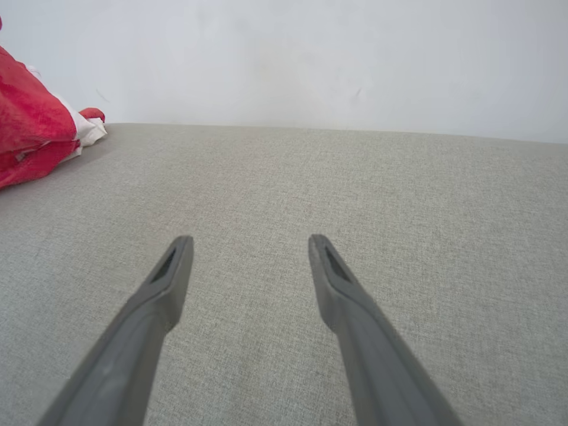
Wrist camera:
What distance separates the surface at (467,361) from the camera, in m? 0.166 m
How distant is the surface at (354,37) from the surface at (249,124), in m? 0.238 m
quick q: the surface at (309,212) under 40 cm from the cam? yes
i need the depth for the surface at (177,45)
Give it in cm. 51.4 cm
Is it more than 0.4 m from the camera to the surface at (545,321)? no
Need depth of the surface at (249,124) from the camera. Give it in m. 0.575 m
